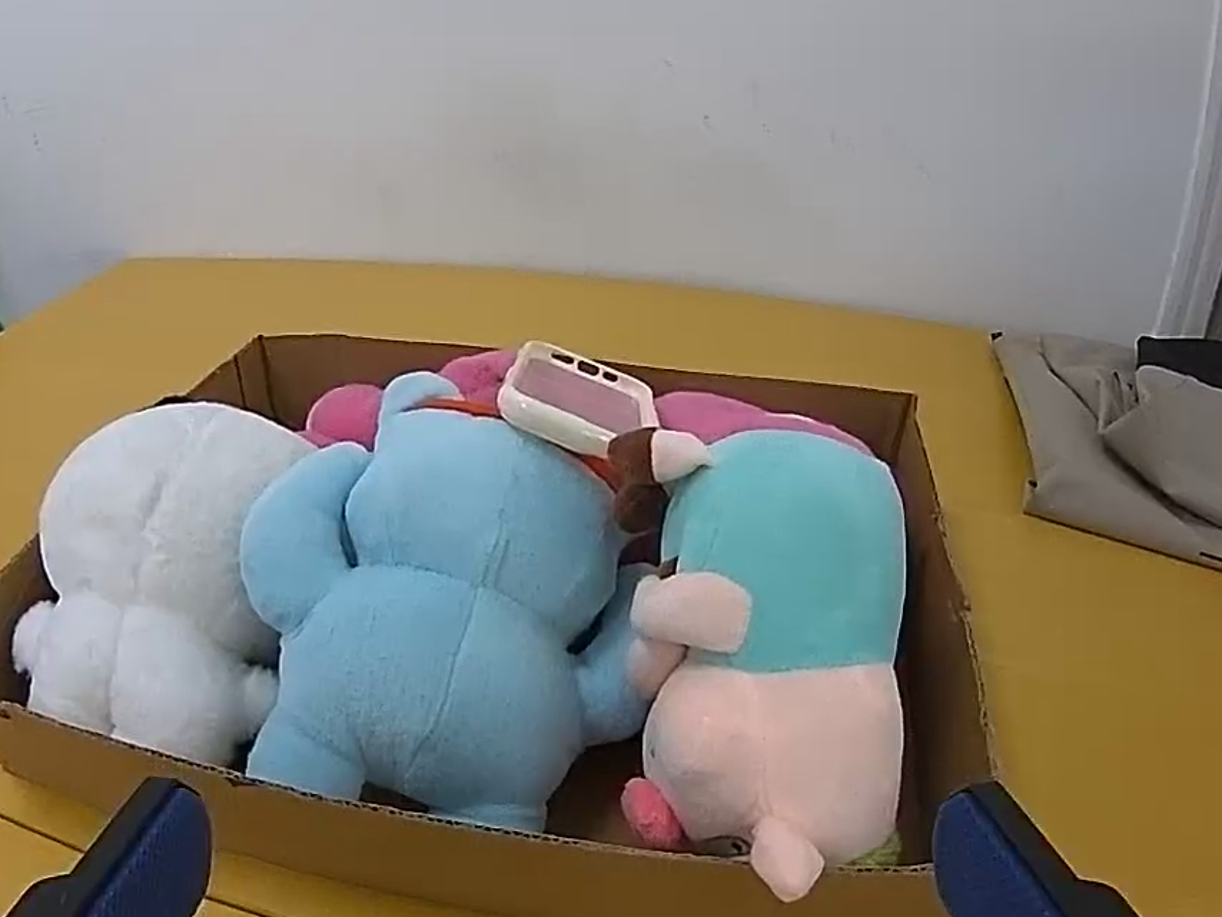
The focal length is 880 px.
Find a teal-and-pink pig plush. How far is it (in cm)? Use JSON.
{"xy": [786, 644], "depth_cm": 28.7}
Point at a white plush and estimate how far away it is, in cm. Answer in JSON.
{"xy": [156, 544], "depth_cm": 34.2}
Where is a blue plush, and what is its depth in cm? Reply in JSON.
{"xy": [442, 601], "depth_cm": 32.8}
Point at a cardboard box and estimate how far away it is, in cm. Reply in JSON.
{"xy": [442, 851], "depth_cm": 29.0}
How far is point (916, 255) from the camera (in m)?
0.876
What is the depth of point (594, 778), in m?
0.380
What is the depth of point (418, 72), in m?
0.862
